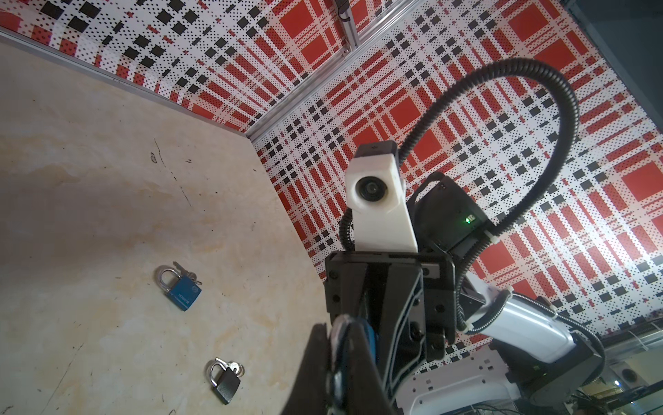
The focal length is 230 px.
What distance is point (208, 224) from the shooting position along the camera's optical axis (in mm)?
455

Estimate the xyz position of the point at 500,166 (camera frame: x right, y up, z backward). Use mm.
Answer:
(461, 101, -655)

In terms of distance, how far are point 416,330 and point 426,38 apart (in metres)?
0.800

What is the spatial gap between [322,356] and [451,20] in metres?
0.888

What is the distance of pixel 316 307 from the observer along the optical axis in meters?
0.637

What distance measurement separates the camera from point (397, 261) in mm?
174

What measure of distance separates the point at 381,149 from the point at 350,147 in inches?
24.57

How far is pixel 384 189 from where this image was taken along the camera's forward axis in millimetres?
153

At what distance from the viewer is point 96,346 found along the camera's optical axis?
24.4 centimetres

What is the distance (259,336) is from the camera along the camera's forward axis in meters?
0.427

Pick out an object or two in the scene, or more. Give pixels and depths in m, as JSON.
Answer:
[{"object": "thin silver strip", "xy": [337, 323], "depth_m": 0.089}]

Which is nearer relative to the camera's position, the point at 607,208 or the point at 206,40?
the point at 206,40

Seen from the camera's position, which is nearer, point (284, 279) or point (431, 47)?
point (284, 279)

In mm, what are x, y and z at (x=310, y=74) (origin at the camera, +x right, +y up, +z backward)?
(-86, 399, -765)

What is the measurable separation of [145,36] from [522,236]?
0.986 m

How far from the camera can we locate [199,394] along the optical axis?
11.86 inches

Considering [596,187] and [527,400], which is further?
[596,187]

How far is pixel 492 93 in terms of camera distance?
65.7cm
